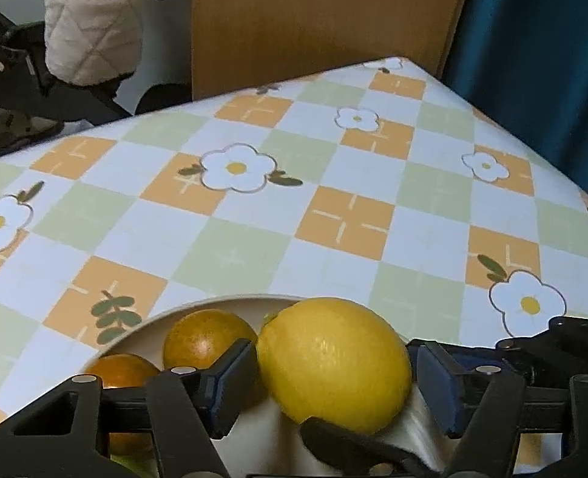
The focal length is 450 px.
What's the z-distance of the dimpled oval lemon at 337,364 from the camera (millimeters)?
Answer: About 145 mm
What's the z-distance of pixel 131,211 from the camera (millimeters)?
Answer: About 288 mm
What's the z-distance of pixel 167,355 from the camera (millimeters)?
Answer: About 180 mm
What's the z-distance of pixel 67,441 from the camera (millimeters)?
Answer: About 67 mm
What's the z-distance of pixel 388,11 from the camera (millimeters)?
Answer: About 472 mm
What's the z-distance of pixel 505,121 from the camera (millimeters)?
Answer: About 513 mm
